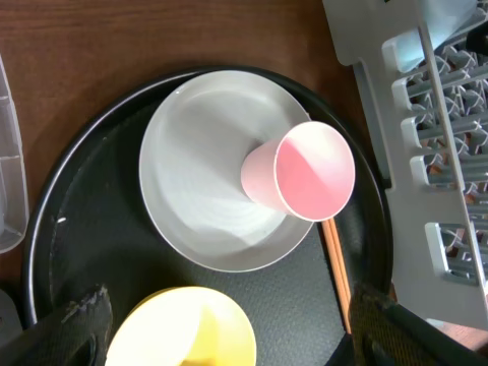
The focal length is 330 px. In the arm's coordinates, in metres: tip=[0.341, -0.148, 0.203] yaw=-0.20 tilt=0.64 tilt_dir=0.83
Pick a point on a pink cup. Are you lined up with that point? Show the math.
Pink cup: pixel (298, 174)
Spot straight below the gripper: (145, 238)
Offset right in the picture ≈ 0.108 m
Offset up in the picture ≈ 0.055 m
Picture right, in the arm's axes = (cos(yaw), sin(yaw)) = (cos(-0.20), sin(-0.20)) = (0.980, -0.199)
Picture up, in the arm's axes = (-sin(yaw), cos(yaw)) = (0.199, 0.980)
Move = offset right × picture right + offset up × picture up = 0.108 × (0.980, -0.199) + 0.055 × (0.199, 0.980) = (0.117, 0.032) m
New position = tip + move = (0.341, -0.148) + (0.117, 0.032) = (0.458, -0.116) m
Length of the move = √(0.117² + 0.032²) = 0.121 m
Lined up (within 0.02 m)? 0.121 ≥ 0.02, so no
